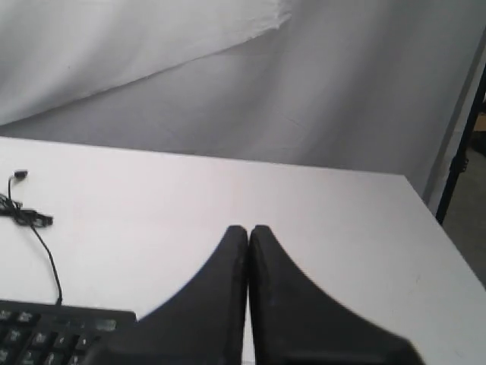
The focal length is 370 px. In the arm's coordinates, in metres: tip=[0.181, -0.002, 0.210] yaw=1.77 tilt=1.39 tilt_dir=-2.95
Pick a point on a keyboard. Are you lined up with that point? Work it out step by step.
Keyboard: pixel (39, 334)
Spot straight below the gripper: below the image
Gap right in the image ≈ -0.159 m
Gap up in the image ≈ 0.126 m
Image right, in the arm's axes = (cos(yaw), sin(yaw)) = (cos(1.77), sin(1.77)) = (-0.198, 0.980)
Image up, in the arm's axes = (-sin(yaw), cos(yaw)) = (-0.980, -0.198)
Move = gap right × image right + gap up × image up = -0.159 × (-0.198, 0.980) + 0.126 × (-0.980, -0.198) = (-0.092, -0.181) m
New position = tip + move = (0.181, -0.002) + (-0.092, -0.181) = (0.089, -0.183) m
Length of the move = √((-0.092)² + (-0.181)²) = 0.203 m
Lined up (within 0.02 m)? 0.203 ≥ 0.02, so no
